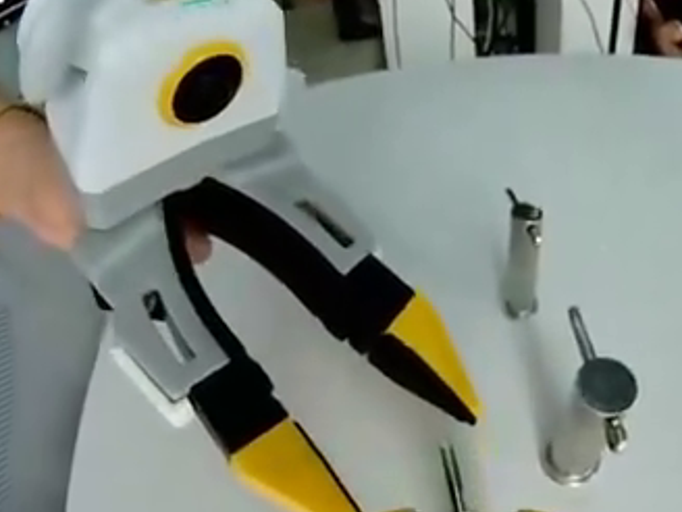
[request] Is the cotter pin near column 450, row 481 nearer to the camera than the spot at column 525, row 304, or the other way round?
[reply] cotter pin near column 450, row 481
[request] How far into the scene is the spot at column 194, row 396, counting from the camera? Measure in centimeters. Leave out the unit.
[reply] 11.5
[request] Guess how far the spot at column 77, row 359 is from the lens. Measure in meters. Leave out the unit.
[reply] 0.290
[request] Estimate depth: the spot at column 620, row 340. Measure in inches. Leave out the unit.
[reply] 7.1
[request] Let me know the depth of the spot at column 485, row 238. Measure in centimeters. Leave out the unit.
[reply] 25.4
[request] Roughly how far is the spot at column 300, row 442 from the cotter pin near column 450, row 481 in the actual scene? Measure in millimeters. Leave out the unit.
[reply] 79
